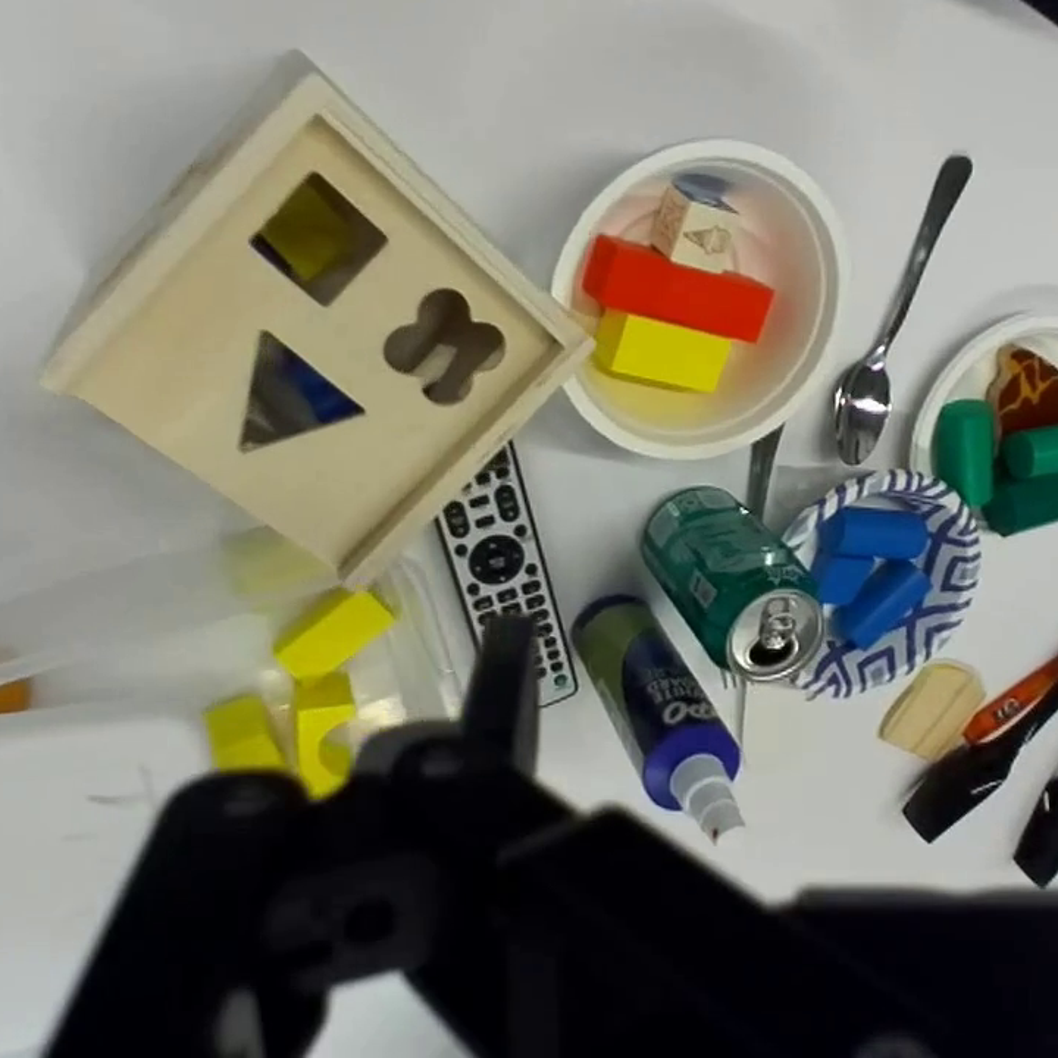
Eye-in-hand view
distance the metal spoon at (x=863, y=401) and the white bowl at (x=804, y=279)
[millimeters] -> 97 millimeters
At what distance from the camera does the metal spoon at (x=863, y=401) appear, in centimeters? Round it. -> That's 60 centimeters.
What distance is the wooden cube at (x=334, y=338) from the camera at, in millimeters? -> Approximately 384 millimeters.
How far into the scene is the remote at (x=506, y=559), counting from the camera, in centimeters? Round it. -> It's about 58 centimeters away.
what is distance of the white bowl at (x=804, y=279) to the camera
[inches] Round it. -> 21 inches.
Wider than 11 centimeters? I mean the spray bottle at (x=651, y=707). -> No
